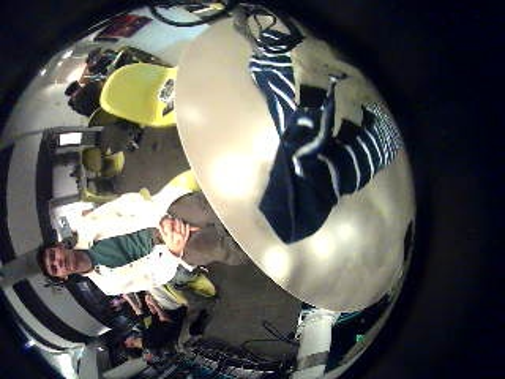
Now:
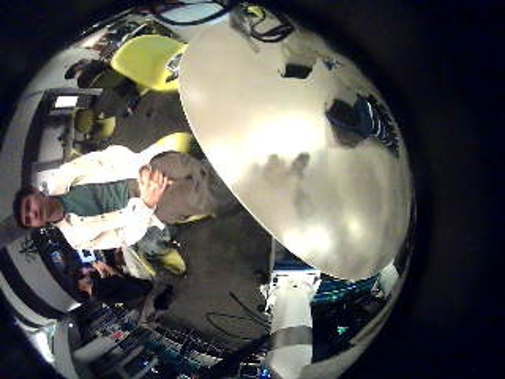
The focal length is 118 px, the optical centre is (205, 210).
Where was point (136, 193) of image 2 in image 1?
[160, 240]
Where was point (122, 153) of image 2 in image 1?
[138, 203]
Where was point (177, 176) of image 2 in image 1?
[199, 222]
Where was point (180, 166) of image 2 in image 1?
[200, 212]
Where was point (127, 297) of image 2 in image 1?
[161, 325]
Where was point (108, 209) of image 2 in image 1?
[134, 256]
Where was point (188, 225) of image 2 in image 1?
hidden
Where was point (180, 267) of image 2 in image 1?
[210, 291]
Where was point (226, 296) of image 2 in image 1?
[257, 317]
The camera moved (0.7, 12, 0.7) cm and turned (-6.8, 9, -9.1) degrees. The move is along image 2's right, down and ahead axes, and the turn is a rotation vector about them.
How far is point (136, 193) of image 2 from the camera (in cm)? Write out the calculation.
Same point in image 1: (160, 240)
Lens distortion: too large to triangulate
Depth by eye ≈ 50.3 cm
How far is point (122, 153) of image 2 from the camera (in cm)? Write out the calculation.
Same point in image 1: (138, 203)
Lens distortion: too large to triangulate
Depth by eye ≈ 46.7 cm
